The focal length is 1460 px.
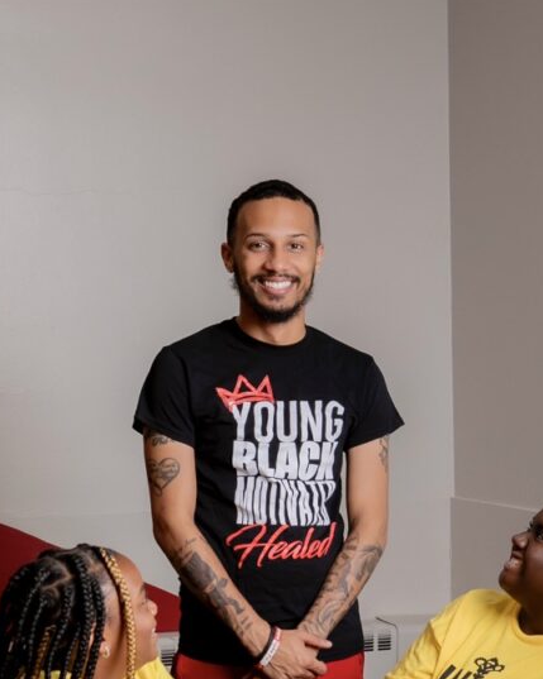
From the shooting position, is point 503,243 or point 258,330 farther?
point 503,243

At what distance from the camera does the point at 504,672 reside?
2447 millimetres

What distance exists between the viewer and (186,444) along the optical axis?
109 inches

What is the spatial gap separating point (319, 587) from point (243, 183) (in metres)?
1.54

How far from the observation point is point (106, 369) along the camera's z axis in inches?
153

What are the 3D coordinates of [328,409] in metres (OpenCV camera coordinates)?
(0.11, 0.13, 2.83)

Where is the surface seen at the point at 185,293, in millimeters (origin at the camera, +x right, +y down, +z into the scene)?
(-231, -121, 3953)

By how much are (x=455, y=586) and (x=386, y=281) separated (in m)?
0.89

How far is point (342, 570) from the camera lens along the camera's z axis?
2781 mm

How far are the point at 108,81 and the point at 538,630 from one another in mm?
2051

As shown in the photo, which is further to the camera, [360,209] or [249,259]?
[360,209]

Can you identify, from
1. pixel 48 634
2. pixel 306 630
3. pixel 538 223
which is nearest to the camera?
pixel 48 634

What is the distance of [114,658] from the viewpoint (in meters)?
1.99

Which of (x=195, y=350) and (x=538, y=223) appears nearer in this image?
(x=195, y=350)

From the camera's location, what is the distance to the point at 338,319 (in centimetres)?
412

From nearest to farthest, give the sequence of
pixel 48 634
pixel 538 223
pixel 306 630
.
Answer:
pixel 48 634 < pixel 306 630 < pixel 538 223

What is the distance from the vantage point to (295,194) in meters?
2.85

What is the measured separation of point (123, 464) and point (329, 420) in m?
1.18

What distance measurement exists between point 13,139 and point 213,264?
0.61 m

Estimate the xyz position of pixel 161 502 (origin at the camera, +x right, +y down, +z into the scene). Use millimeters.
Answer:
(-207, 307, 2738)

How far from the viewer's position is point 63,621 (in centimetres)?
195

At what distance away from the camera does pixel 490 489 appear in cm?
399

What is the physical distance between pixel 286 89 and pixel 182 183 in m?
0.40
